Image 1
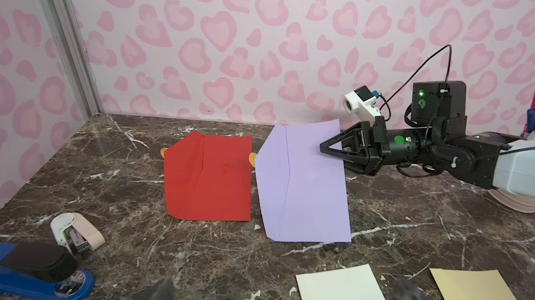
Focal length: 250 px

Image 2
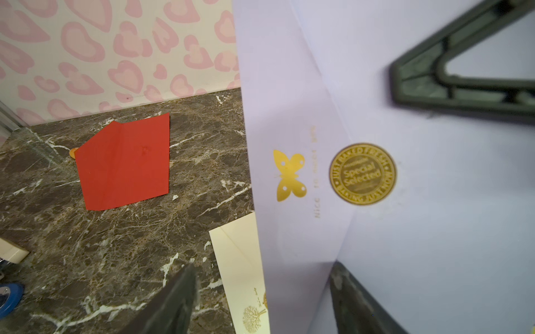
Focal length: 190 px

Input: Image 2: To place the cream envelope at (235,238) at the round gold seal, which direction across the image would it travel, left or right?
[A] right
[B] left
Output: [A] right
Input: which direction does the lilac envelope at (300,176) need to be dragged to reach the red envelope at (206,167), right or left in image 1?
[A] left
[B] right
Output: [A] left
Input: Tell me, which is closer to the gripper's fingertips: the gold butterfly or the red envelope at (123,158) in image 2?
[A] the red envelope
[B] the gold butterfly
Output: [B] the gold butterfly
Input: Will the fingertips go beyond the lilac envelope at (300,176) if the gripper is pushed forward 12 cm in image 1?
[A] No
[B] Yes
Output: [A] No
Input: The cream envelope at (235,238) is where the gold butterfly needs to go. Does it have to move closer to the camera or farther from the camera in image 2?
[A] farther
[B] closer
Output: [A] farther
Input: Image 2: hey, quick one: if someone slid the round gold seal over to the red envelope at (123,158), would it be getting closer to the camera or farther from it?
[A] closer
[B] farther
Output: [B] farther
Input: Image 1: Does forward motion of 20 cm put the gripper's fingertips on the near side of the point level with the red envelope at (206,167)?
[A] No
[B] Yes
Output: [B] Yes
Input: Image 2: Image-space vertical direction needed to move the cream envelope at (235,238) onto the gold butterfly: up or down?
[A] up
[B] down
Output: [A] up
